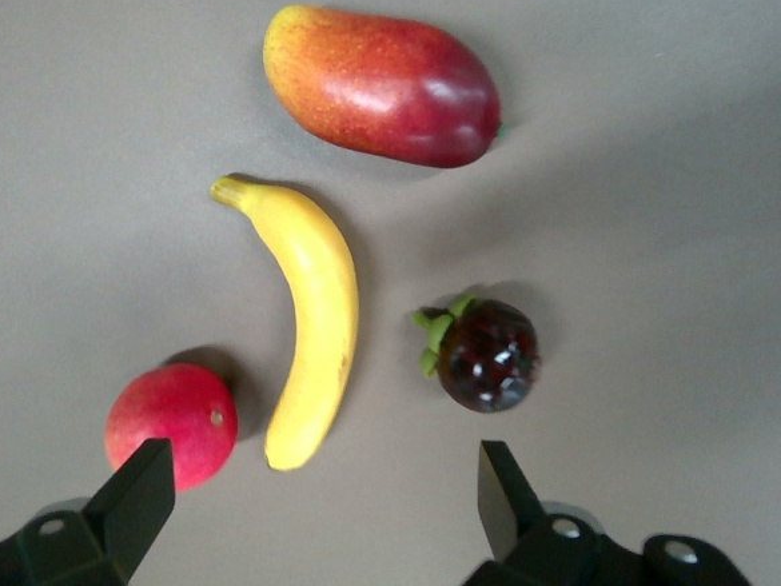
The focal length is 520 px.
Q: If the photo is trimmed a little at a time from the bottom, which of the pinkish-red fruit at (171, 423) or the mango gets cut off first?
A: the pinkish-red fruit
Q: If someone looks at a mirrored copy of this photo, which side, right or left, should they search for the pinkish-red fruit at (171, 423)?
A: right
Q: Cropping steadily from the left border, which object starts losing pixels first: the pinkish-red fruit at (171, 423) or the mangosteen?
A: the pinkish-red fruit
Q: Which of the mangosteen or the mango would a wiper moving downward from the image's top border reach sooner?
A: the mango
